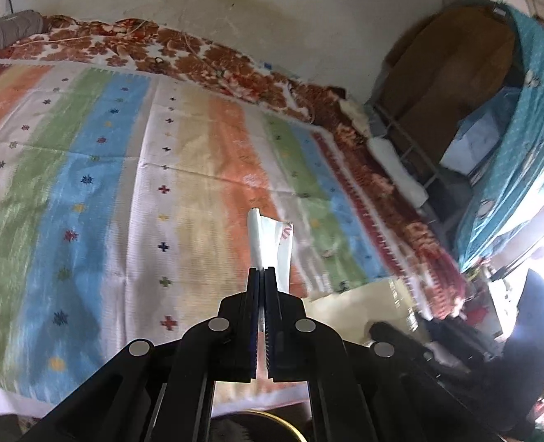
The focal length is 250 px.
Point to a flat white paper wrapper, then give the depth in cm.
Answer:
(270, 242), 13.7 cm

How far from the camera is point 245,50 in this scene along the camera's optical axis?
0.97 meters

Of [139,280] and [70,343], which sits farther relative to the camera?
[139,280]

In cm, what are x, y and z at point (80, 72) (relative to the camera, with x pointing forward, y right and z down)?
(47.6, -55.1, -43.1)

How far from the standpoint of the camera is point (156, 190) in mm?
398

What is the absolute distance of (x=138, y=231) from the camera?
33.5 centimetres

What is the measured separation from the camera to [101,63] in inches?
21.56

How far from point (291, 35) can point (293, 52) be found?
90mm

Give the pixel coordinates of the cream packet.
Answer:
(355, 297)

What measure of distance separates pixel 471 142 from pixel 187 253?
1007 millimetres

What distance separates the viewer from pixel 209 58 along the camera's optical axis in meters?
0.86

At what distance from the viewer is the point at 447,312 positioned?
2.007ft

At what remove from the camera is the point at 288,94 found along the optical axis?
39.75 inches

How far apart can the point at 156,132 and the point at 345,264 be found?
507 millimetres

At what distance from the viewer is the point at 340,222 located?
2.077 feet

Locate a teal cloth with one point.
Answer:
(524, 142)

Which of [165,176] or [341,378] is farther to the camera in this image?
[165,176]

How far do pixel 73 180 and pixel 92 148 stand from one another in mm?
90

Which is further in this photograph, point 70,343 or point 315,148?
point 315,148

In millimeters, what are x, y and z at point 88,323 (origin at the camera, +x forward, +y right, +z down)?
(220, -213, 122)
